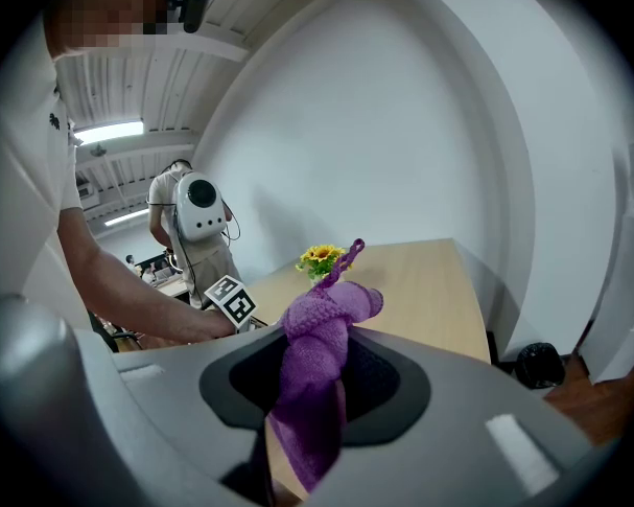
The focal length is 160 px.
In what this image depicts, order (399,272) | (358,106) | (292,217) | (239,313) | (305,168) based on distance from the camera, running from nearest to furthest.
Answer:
(239,313) → (399,272) → (358,106) → (305,168) → (292,217)

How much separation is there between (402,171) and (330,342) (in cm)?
86.6

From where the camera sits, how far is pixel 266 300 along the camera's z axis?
2.106 feet

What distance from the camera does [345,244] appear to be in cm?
104.8

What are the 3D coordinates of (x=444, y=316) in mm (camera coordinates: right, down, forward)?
(265, 133, 263)

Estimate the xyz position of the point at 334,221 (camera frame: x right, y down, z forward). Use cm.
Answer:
(11.8, -21.6, 103.1)

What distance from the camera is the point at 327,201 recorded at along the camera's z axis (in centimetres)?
100.7

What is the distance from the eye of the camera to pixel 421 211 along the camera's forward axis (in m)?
0.70

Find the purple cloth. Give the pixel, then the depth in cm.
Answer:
(319, 342), 8.4 cm

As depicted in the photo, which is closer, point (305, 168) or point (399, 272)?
point (399, 272)

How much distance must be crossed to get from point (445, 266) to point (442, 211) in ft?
1.21

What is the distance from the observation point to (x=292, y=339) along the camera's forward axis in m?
0.09

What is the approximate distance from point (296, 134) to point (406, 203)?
2.814 ft

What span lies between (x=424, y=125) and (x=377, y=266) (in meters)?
0.71

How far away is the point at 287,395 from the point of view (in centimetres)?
7.5

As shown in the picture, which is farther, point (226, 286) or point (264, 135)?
point (264, 135)

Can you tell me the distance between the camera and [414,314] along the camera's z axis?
0.31 meters

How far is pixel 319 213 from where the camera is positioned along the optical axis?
108.4cm
